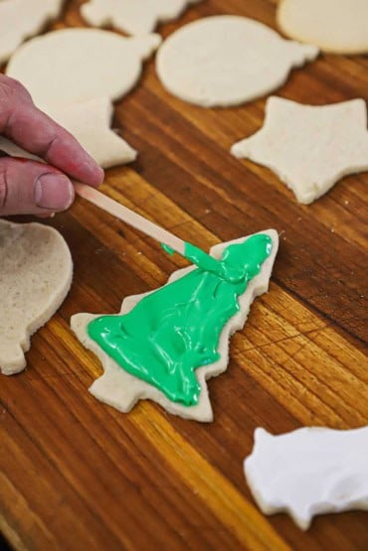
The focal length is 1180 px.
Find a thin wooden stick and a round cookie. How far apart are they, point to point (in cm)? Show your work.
Thin wooden stick: pixel (130, 217), depth ≈ 47.1 cm
Round cookie: pixel (228, 60), depth ≈ 57.8 cm
Gap in the image plane ≈ 9.3 cm
Depth gap = 57.8 − 47.1 = 10.7 cm
Straight-line distance = √(gap in the image plane² + depth gap²) = √(9.3² + 10.7²) = 14.2 cm
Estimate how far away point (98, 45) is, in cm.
59.4
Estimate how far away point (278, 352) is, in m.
0.464
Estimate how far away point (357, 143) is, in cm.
53.4
